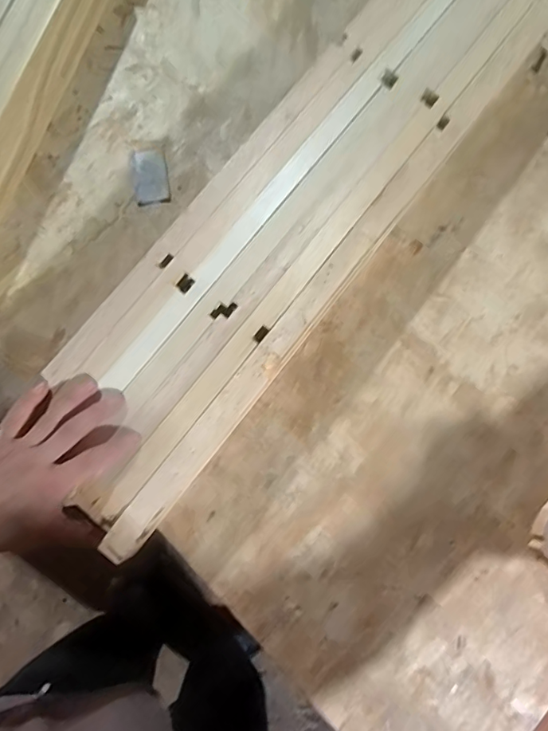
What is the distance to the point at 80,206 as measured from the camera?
2.131ft

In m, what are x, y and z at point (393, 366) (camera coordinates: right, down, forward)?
(0.142, 0.001, 0.590)

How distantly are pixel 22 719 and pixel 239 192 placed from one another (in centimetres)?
60.0

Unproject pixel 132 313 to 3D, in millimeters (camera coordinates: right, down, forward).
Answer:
(-147, -54, 533)

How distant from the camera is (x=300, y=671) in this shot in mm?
521

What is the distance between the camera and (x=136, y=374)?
20.36 inches

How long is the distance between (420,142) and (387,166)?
0.051 metres

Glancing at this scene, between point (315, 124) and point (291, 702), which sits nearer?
point (315, 124)

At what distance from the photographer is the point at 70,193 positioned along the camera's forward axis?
65.6cm

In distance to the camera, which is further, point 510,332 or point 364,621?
point 510,332

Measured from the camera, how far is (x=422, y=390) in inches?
22.97

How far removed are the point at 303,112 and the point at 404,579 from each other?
529 mm

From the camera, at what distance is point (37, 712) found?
53.8 cm

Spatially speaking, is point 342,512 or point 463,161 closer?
point 342,512

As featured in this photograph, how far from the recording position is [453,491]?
55.6cm

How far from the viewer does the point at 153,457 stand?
49.3cm

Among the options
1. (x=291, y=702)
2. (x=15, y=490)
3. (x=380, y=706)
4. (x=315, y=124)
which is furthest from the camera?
(x=291, y=702)

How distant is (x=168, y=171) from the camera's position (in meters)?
0.653

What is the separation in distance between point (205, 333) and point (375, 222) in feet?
0.722

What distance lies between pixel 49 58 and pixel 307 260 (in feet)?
1.391

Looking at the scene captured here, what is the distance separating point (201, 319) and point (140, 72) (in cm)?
38.7

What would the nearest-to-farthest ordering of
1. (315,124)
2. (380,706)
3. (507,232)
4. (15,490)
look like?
(15,490) → (380,706) → (315,124) → (507,232)

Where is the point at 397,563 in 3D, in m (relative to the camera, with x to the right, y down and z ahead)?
(0.135, 0.215, 0.540)
